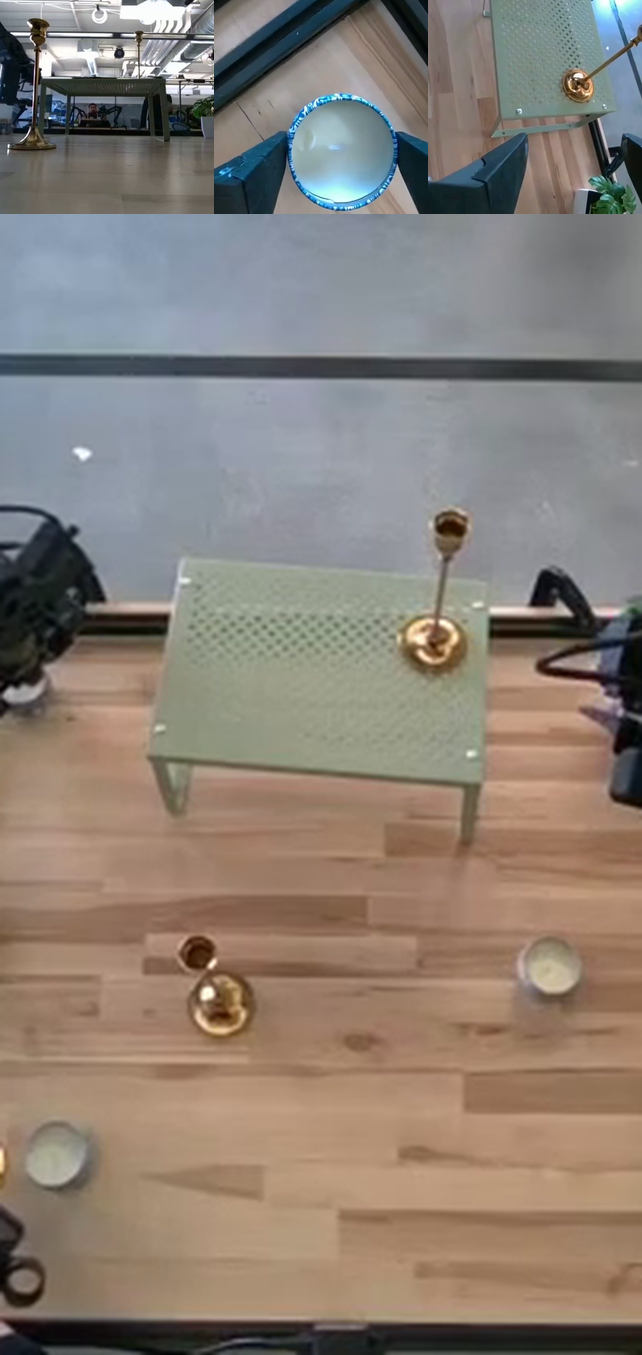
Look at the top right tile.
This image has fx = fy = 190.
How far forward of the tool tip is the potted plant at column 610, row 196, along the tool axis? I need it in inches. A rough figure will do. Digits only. 7
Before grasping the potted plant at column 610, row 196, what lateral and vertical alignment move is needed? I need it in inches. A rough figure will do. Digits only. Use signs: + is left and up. [-3, -9]
